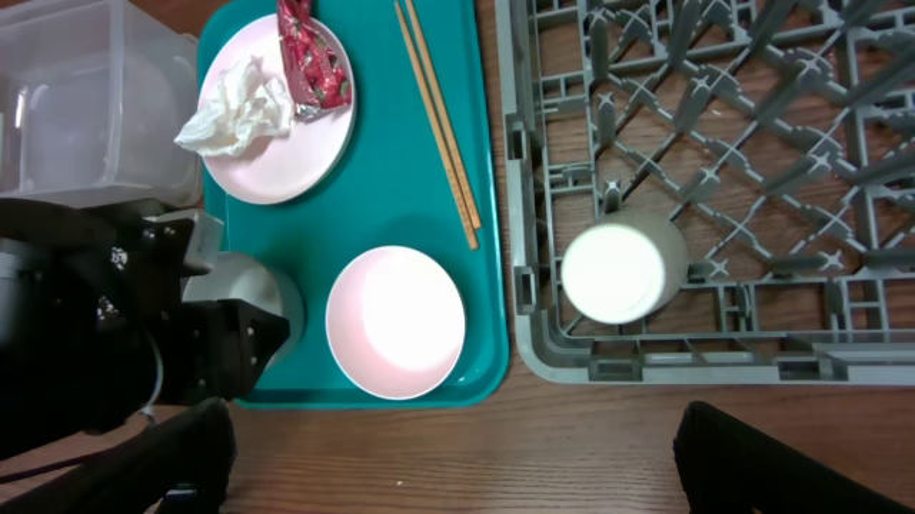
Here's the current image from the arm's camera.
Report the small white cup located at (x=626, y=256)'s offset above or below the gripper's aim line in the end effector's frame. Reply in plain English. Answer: The gripper should go 1.3 inches down.
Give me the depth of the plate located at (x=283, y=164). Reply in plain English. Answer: The depth is 18.0 inches.
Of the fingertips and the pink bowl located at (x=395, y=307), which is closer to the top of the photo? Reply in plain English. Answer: The pink bowl located at (x=395, y=307) is nearer the top of the photo than the fingertips.
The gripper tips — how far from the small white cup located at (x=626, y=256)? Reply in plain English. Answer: Something like 7.2 inches.
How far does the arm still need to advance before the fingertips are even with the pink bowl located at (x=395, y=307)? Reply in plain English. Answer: 10.8 inches or so.
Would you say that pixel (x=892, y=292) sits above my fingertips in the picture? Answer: Yes.
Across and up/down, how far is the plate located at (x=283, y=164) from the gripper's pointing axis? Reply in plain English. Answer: The in-plane displacement from the gripper axis to the plate located at (x=283, y=164) amounts to 6.7 inches to the left and 1.5 inches down.
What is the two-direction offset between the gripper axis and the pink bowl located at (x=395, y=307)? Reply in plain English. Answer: Go 2.1 inches to the left and 5.4 inches down.
